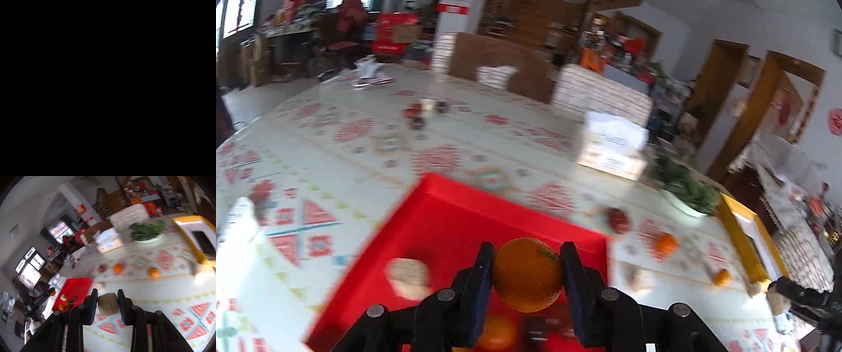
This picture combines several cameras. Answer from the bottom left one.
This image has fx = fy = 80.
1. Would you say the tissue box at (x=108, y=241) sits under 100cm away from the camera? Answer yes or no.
Yes
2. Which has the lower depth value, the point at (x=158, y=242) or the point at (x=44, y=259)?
The point at (x=158, y=242)
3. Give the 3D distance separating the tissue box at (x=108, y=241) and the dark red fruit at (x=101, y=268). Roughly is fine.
Roughly 18cm
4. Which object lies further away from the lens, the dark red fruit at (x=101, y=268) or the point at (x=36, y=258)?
The point at (x=36, y=258)
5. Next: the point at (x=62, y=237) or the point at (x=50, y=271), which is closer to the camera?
The point at (x=62, y=237)
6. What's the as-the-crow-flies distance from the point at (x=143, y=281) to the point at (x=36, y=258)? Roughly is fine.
Roughly 571cm
